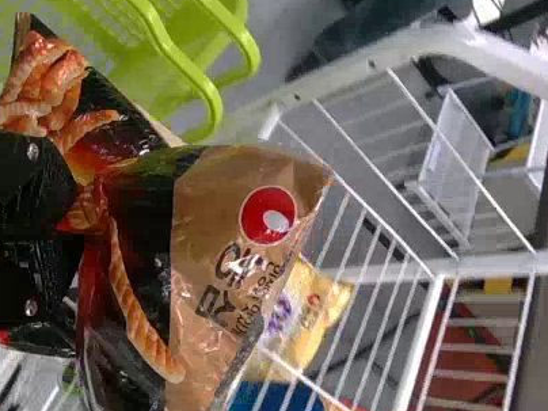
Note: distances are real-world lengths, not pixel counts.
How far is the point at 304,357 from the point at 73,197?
1.546 ft

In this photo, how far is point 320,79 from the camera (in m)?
0.408

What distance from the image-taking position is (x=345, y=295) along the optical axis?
25.15 inches

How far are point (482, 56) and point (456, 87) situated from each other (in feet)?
7.200

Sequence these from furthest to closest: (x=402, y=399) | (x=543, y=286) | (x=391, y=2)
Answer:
(x=391, y=2)
(x=543, y=286)
(x=402, y=399)

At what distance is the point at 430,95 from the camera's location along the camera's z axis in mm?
2351

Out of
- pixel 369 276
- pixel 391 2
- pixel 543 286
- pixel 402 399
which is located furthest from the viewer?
pixel 391 2

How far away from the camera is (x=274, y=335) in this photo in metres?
0.596

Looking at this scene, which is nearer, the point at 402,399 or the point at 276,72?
the point at 402,399

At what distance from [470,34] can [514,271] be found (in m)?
0.252

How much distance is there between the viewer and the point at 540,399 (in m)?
1.008

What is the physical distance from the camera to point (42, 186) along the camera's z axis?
14.7 centimetres

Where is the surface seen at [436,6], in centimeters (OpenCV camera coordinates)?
(49.9, -61.6, 167.7)

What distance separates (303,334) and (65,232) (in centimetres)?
47.6

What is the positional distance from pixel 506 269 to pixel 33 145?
45.6 centimetres

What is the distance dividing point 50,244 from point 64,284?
0.014 m

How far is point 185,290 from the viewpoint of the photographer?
124mm

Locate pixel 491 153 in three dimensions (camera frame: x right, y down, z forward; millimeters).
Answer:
(955, -226, 2370)

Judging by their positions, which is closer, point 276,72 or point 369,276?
point 369,276

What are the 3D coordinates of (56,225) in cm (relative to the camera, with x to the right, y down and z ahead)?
(-6.3, 0.6, 15.3)

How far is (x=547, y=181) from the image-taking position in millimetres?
1253

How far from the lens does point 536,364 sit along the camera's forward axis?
1.021 metres
